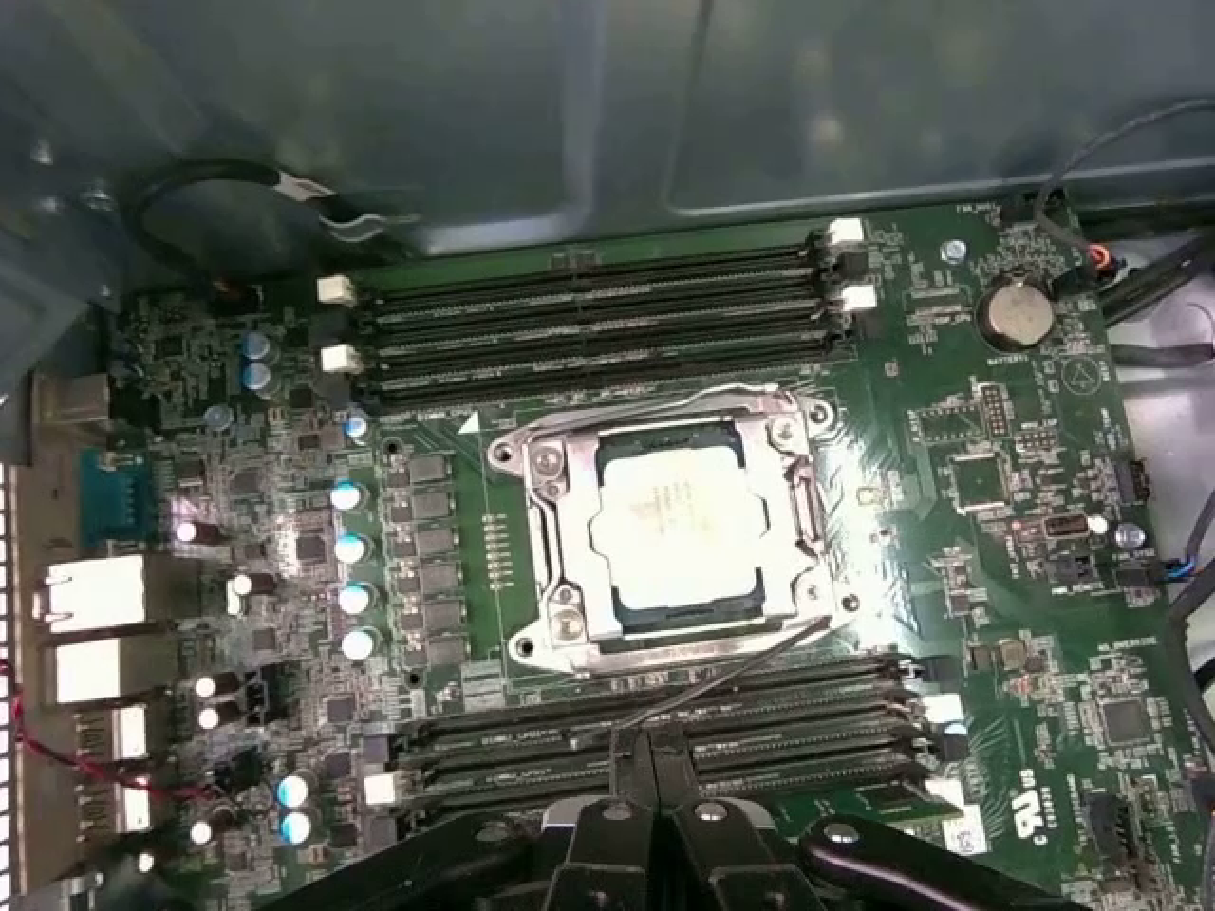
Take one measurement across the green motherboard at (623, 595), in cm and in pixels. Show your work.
Real span: about 28.2 cm
Opposite edges: (181, 636), (1151, 548)
Apparent span = sqrt((1151 - 181)^2 + (636 - 548)^2) = 974 px
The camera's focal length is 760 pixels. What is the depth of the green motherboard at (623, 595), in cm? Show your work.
Depth = focal length * real span / apparent span = 760 * 28.2 / 974 = 22.0 cm
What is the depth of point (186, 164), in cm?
16.8
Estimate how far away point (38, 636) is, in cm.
18.0
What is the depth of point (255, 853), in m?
0.202
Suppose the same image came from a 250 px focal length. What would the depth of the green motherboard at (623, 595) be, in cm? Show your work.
Depth = focal length * real span / apparent span = 250 * 28.2 / 974 = 7.2 cm
